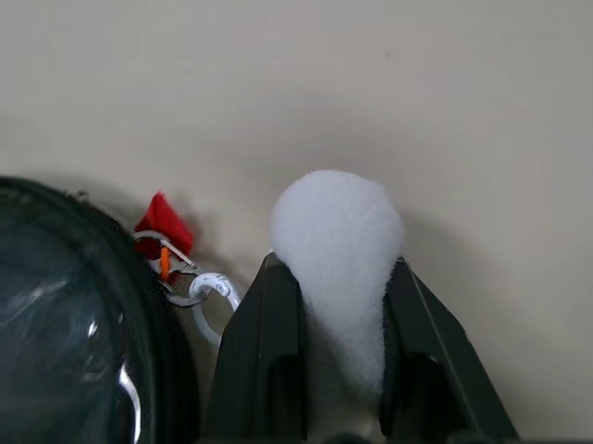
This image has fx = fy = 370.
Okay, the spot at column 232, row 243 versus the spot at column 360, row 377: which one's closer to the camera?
spot at column 360, row 377
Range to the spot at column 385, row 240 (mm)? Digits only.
71
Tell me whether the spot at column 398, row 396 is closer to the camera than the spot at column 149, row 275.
yes
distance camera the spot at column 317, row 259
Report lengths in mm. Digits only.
70
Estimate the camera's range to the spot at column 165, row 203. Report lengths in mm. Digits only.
119
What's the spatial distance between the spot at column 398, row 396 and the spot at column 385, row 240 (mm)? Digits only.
27
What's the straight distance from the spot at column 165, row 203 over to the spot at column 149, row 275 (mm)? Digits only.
27
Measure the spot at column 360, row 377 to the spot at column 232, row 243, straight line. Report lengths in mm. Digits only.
65
